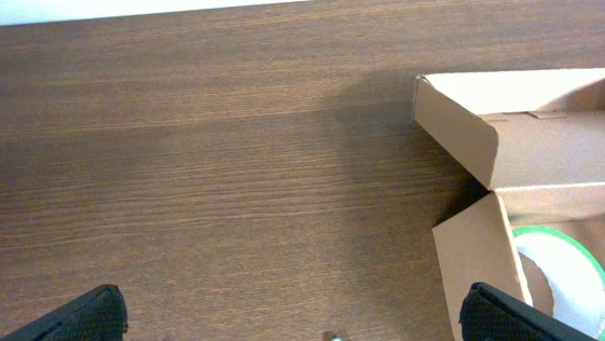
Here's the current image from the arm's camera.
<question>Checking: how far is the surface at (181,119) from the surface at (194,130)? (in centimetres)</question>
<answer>They're about 1.8 centimetres apart.</answer>
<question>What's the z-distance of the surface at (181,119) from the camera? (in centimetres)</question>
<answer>Its depth is about 34.5 centimetres.</answer>
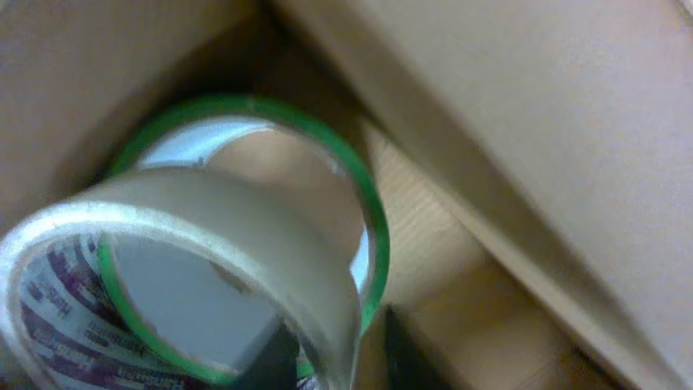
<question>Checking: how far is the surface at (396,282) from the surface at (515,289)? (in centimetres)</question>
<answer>They're about 5.2 centimetres apart.</answer>
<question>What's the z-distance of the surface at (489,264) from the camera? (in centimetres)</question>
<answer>Its depth is about 15.3 centimetres.</answer>
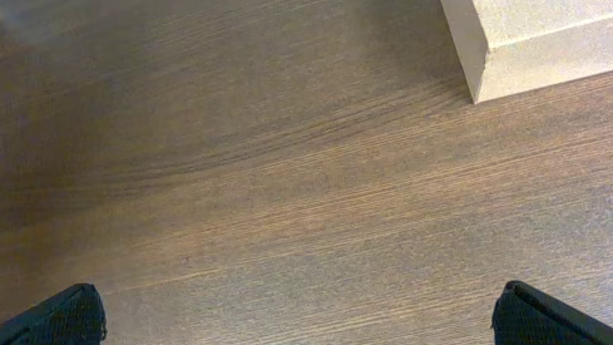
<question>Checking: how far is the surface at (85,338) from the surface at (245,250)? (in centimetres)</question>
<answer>They're about 30.5 centimetres apart.</answer>
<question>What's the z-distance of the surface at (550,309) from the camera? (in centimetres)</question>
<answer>Its depth is about 7.7 centimetres.</answer>
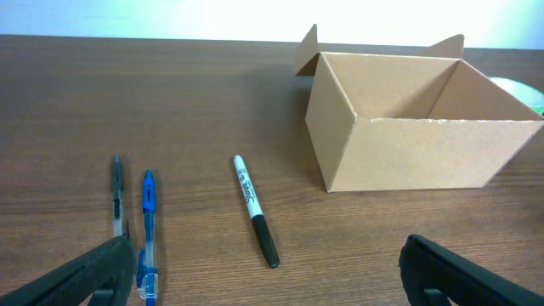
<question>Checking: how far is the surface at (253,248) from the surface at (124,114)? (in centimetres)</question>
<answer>They're about 25.7 centimetres apart.</answer>
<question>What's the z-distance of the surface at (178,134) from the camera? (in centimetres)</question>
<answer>Its depth is about 34.6 centimetres.</answer>
